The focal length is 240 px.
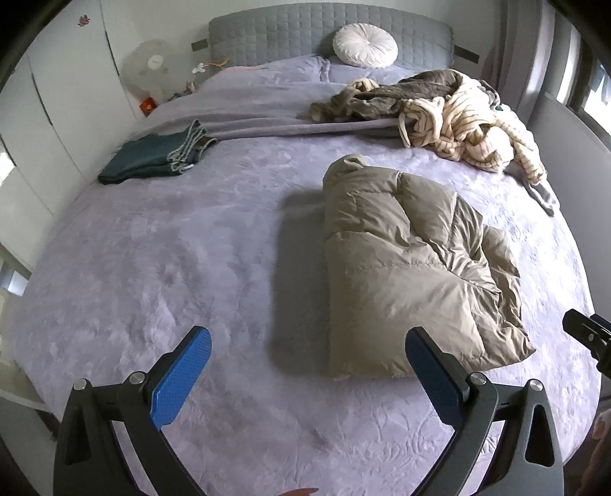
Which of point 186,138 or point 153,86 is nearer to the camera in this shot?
point 186,138

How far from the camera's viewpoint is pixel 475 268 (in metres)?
0.250

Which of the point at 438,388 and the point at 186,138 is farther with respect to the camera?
the point at 186,138

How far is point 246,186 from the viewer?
1.570 feet

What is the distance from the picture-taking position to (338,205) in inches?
13.31

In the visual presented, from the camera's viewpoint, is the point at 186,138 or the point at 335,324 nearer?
the point at 335,324

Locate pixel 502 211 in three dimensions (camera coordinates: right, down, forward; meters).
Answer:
(0.489, -0.117, 0.416)

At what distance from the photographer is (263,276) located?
367 mm

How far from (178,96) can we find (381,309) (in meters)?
1.954

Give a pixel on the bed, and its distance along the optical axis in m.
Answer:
(160, 275), 0.365 m

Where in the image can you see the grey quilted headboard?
(290, 28)

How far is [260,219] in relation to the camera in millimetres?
425

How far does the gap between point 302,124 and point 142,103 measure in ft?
5.823

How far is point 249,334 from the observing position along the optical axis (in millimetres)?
318

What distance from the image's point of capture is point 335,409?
0.260 metres

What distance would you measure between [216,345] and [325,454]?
220 mm

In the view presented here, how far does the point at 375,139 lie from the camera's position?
23.04 inches

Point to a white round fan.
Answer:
[151,70]

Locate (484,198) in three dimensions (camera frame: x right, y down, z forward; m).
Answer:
(0.447, -0.149, 0.443)

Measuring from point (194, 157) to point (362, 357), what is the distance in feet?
2.043
